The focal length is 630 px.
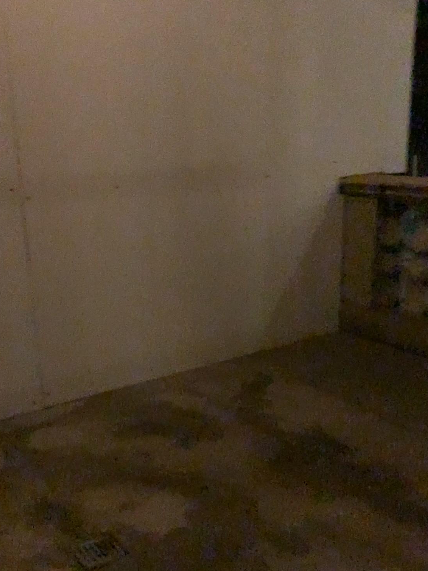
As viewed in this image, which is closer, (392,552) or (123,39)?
(392,552)

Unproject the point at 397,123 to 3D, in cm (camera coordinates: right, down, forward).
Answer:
(115, -102, 402)

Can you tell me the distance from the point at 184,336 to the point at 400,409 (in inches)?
47.3

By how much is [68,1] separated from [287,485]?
7.41 feet

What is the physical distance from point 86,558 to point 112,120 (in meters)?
1.98

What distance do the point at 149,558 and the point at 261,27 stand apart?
2.68m

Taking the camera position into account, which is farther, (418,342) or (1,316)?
(418,342)

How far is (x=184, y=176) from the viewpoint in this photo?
3305 mm

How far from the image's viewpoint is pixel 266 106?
3492 millimetres

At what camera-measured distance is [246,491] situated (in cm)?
233

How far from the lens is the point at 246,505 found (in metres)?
2.24

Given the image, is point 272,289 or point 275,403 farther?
point 272,289

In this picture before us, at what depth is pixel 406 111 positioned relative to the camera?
13.3ft

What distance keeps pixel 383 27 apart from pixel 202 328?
6.77ft

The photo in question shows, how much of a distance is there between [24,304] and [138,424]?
2.55ft

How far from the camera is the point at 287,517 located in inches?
85.5

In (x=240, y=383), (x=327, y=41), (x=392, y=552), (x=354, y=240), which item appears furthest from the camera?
(x=354, y=240)

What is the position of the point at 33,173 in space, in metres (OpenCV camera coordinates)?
(-0.82, -0.51, 2.84)

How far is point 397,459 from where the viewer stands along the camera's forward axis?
2.54 metres

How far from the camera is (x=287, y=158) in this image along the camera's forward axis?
3.65 metres

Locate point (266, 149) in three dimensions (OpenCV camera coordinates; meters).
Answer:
(0.29, -0.76, 3.55)

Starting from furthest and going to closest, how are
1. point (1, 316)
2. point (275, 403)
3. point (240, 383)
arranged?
point (240, 383) → point (275, 403) → point (1, 316)

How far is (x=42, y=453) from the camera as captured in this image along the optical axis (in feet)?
8.52
